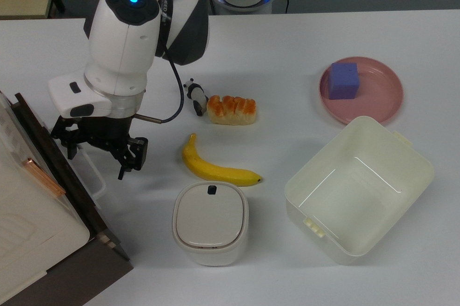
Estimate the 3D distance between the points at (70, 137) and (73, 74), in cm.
15.4
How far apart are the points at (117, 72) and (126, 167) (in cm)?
22.6
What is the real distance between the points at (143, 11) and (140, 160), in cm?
27.7
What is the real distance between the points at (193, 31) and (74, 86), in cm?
19.0
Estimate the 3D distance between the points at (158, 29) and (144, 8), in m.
0.032
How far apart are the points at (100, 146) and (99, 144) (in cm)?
0.5
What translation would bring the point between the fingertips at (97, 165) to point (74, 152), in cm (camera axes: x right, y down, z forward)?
-3.5, -2.3, -1.6
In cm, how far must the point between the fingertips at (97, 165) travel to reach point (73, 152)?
4.6
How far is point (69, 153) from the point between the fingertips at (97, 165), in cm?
5.3
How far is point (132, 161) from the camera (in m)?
0.739
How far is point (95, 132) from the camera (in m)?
0.653
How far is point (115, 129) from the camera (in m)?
0.655
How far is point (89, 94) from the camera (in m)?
0.588
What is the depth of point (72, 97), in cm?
58.0
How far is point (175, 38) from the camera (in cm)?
62.9
